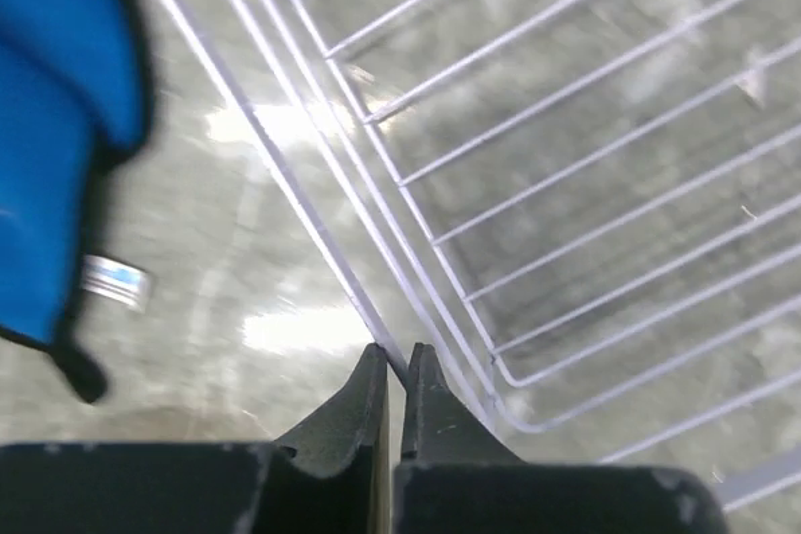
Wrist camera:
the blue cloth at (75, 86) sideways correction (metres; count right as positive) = -0.147
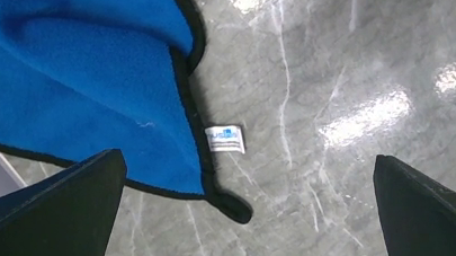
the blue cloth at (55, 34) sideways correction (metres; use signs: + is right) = -0.128
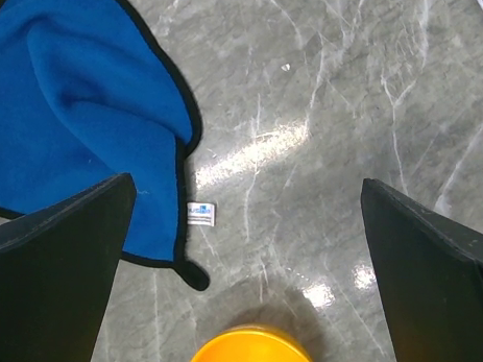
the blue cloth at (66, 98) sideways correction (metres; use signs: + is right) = -0.166
